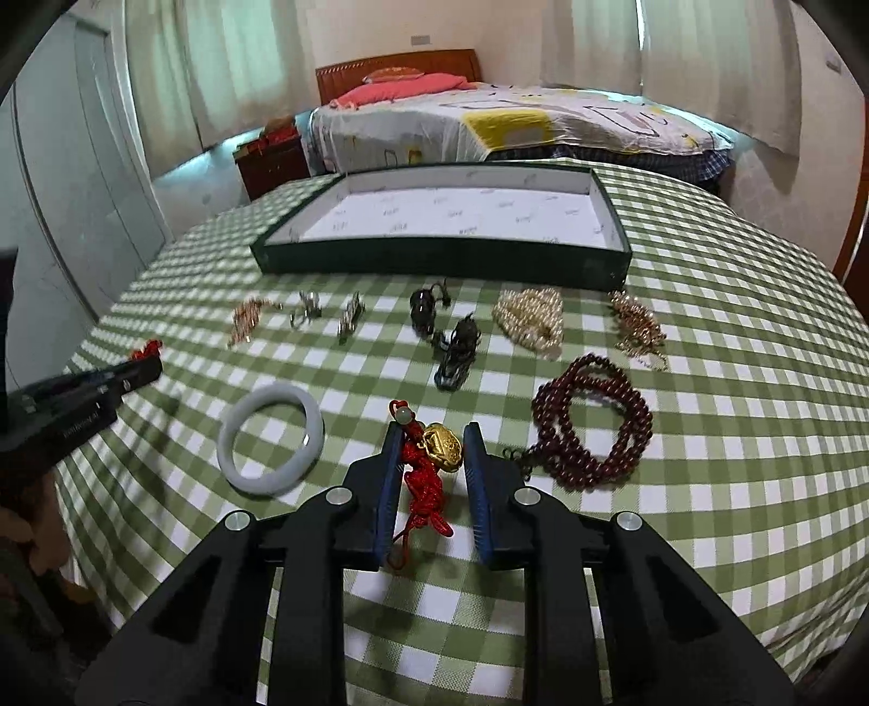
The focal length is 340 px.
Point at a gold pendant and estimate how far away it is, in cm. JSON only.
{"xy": [441, 445], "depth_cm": 11.8}
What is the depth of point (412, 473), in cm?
11.4
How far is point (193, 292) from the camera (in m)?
0.313
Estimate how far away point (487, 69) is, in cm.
204.1
